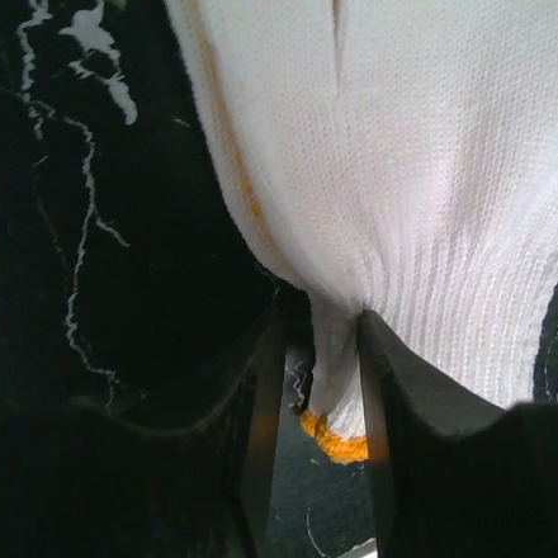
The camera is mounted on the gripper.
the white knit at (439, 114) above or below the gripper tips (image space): above
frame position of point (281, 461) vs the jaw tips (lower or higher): lower
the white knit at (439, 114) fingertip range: 3 inches
